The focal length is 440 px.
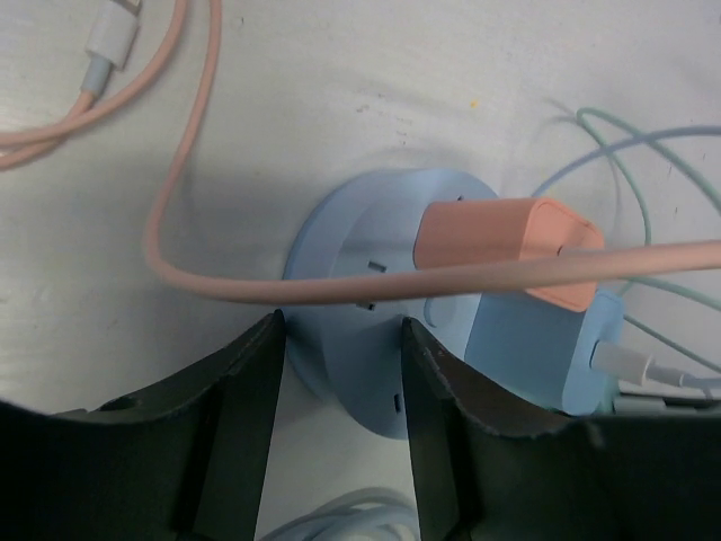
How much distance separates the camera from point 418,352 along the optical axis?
11.0 centimetres

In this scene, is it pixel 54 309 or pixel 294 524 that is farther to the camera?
pixel 294 524

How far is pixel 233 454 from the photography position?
91 millimetres

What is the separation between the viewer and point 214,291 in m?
0.134

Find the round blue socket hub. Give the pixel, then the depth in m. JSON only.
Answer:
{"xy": [361, 242], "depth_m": 0.143}

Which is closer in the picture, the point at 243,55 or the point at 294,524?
the point at 243,55

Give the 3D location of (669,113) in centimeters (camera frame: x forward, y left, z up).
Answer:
(30.0, -21.4, 11.0)

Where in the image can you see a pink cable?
(177, 168)

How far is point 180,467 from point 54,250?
81 millimetres

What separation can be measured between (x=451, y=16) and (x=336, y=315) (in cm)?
13.3

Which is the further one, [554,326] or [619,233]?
[619,233]

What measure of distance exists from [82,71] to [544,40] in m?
0.201

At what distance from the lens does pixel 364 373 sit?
14.5 cm

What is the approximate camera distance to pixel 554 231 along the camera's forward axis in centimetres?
12.4

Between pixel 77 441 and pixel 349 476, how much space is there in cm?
15.7

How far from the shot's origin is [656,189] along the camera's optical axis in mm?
306

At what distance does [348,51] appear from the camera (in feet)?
0.507

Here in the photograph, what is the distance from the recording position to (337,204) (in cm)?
15.4

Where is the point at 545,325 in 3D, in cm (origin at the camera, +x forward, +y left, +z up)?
(14.4, -6.1, -1.7)
